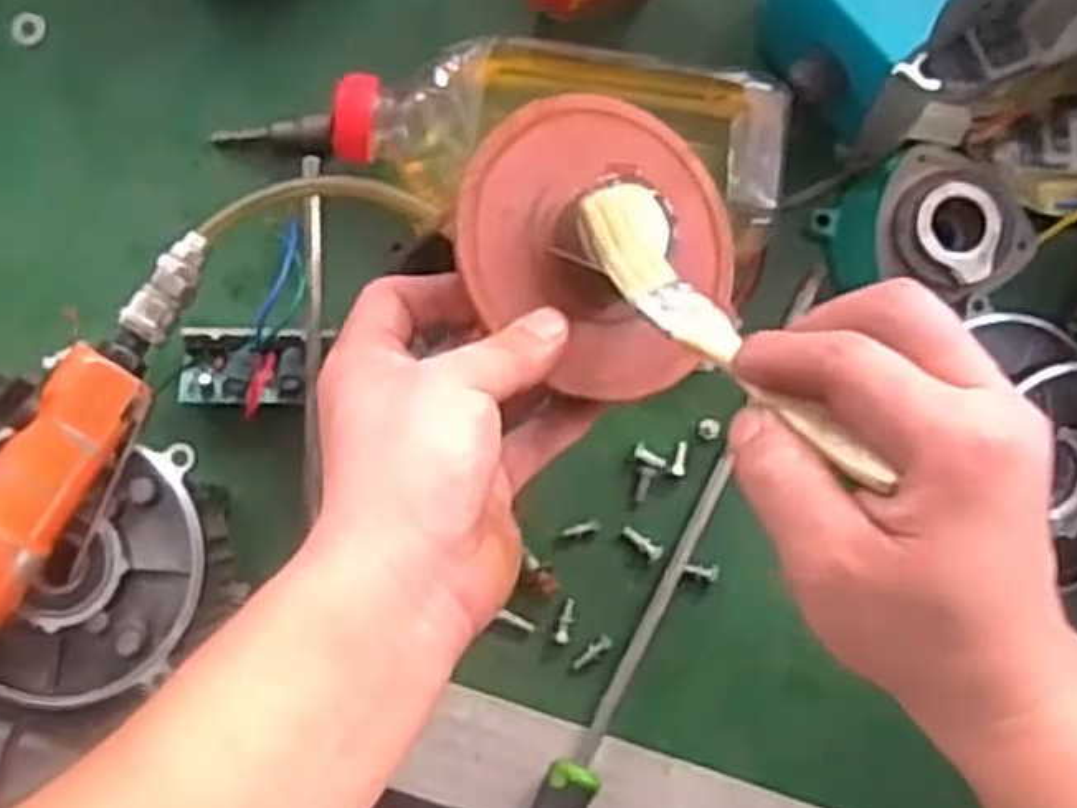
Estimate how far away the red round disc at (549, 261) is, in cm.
43.3
